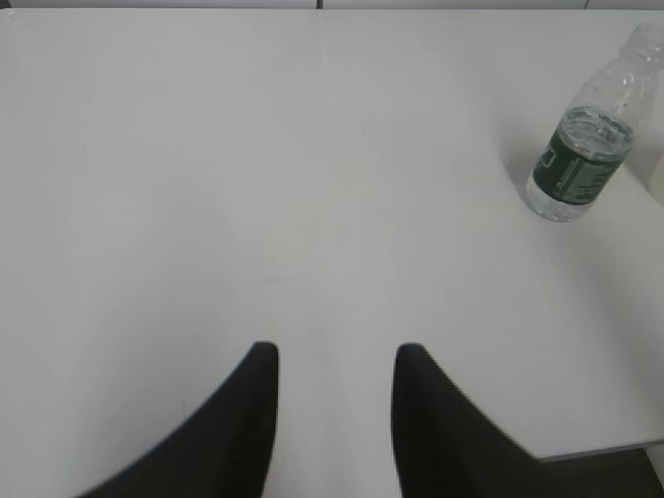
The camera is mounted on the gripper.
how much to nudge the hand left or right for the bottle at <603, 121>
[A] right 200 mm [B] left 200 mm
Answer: [A]
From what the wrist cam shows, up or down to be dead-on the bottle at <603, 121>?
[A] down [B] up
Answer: [B]
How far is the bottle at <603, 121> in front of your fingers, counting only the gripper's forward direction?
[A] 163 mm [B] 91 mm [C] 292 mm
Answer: [C]
